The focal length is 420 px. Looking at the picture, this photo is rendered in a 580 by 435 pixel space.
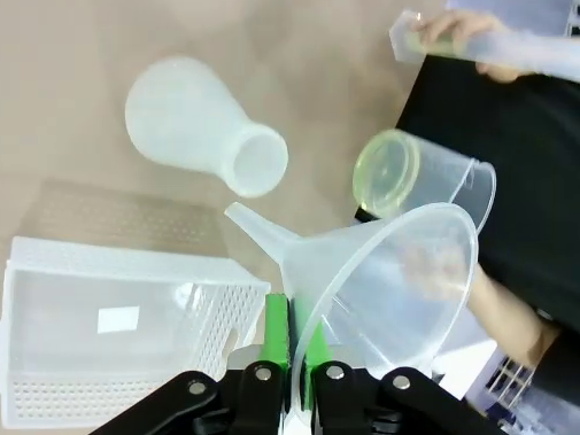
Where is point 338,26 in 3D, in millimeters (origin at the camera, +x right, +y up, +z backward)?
(58, 225, -456)

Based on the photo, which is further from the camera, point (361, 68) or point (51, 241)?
point (361, 68)

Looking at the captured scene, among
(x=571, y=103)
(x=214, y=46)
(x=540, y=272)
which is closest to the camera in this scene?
(x=214, y=46)

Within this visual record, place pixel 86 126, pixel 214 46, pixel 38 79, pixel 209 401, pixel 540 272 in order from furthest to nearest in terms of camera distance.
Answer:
pixel 540 272, pixel 214 46, pixel 86 126, pixel 38 79, pixel 209 401

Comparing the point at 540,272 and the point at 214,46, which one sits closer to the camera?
the point at 214,46

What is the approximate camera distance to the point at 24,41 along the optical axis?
0.910ft

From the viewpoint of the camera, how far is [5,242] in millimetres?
336

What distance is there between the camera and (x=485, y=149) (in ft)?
1.710

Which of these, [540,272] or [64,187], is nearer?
[64,187]

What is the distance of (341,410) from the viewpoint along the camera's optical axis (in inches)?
3.42

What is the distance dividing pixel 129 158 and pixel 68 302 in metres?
0.173

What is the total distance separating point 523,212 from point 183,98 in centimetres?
44.2

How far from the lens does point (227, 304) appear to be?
0.523m

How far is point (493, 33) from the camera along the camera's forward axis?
358mm

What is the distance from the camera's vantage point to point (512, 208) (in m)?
0.505

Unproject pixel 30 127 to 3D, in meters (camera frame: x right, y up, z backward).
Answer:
(-0.229, 0.079, -0.312)

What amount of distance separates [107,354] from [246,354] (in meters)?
0.420

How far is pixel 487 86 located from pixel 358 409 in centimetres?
54.6

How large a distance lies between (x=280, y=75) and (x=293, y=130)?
70 mm

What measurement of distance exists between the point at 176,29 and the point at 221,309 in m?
0.348

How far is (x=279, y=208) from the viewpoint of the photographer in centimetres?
52.6

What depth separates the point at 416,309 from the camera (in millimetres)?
172

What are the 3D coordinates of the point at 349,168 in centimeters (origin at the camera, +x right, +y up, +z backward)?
(8.3, 6.8, -56.9)
